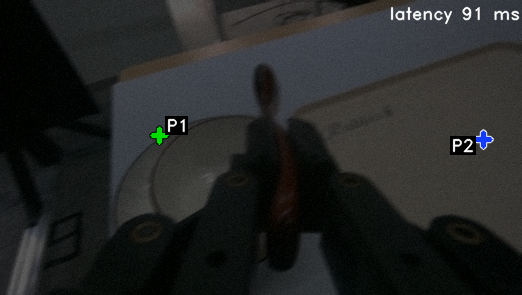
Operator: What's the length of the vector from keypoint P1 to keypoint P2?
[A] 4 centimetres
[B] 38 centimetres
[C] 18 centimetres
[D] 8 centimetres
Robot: B
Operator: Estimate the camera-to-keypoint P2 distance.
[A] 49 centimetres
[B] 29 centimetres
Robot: B
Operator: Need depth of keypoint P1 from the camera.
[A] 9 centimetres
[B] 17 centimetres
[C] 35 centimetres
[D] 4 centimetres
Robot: C
